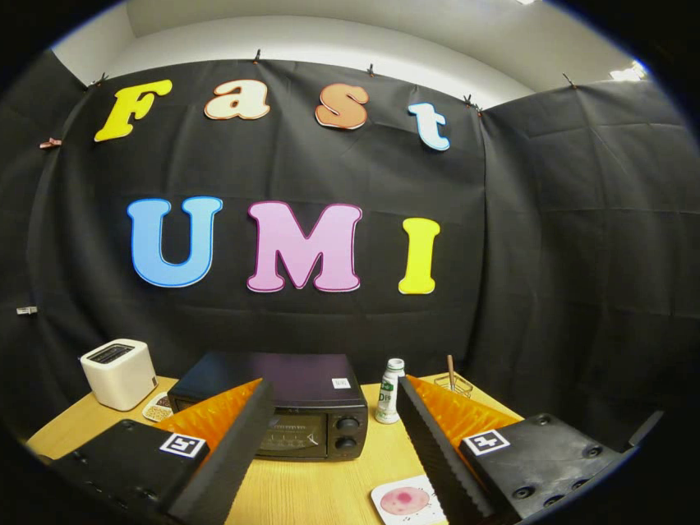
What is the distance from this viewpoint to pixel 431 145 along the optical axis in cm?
104.1

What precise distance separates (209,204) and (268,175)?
0.22m

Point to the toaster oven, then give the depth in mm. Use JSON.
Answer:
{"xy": [287, 407], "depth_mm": 348}

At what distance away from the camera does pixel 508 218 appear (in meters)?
1.03

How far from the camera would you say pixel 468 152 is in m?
1.11

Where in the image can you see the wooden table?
(299, 503)

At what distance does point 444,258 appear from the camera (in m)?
1.03

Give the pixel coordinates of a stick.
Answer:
(452,381)

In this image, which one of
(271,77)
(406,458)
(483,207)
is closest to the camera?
(406,458)

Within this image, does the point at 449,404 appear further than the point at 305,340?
No

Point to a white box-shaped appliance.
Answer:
(119, 374)

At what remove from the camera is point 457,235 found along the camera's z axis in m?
1.06

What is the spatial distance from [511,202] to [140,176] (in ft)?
4.86

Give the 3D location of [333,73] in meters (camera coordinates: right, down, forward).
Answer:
(-0.059, -0.971, 0.915)

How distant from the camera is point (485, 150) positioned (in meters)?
1.14

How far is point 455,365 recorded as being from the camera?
1069mm

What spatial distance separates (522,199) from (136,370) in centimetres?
152.9

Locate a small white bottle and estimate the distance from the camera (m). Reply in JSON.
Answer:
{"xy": [390, 392], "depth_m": 0.546}

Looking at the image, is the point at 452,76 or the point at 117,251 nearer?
the point at 117,251

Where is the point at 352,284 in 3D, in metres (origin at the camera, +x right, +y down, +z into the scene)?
(0.010, 0.086, 0.906)

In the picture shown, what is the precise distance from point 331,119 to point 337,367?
0.97m

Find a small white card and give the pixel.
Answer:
(393,516)

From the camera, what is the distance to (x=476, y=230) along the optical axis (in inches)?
43.31
